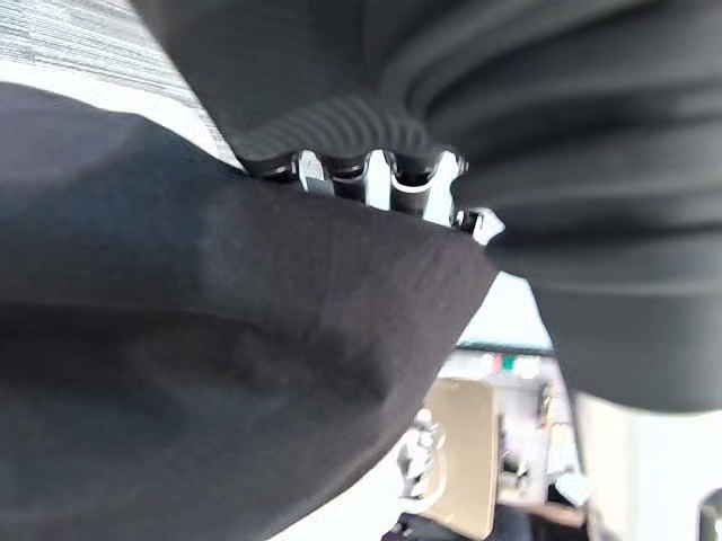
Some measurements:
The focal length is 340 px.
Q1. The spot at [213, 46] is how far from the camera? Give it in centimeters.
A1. About 6.3 cm from the camera.

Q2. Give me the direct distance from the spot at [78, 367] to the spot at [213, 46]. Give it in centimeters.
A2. The distance is about 8.0 cm.

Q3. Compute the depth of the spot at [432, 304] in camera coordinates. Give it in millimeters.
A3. Around 106 mm.

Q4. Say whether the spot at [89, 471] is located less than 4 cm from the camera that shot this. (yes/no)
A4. No

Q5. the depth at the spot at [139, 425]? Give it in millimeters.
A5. Close to 81 mm.

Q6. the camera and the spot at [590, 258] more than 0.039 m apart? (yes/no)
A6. Yes

